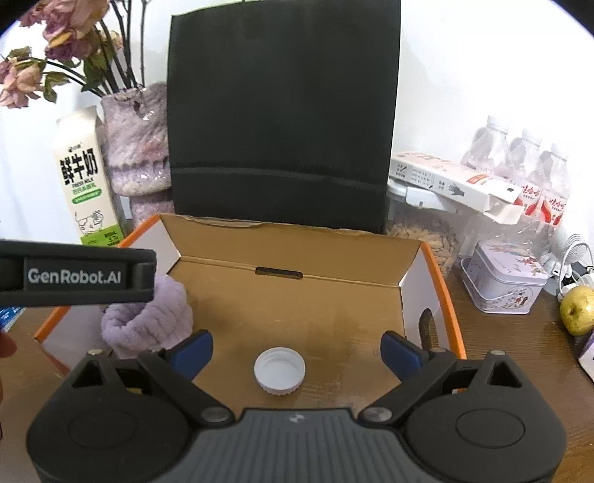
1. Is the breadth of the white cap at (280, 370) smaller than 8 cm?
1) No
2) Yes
2
